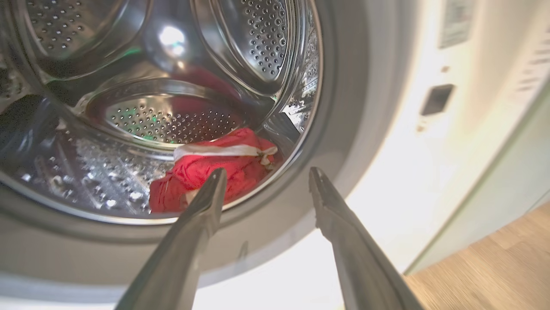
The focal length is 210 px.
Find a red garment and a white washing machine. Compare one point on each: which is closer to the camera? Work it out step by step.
Red garment: pixel (241, 152), depth ≈ 38.4 cm
White washing machine: pixel (434, 67), depth ≈ 14.2 cm
Compare the depths: 14.2 < 38.4
Answer: white washing machine
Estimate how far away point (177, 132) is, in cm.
49.2
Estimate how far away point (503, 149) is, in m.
0.21
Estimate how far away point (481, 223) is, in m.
0.36
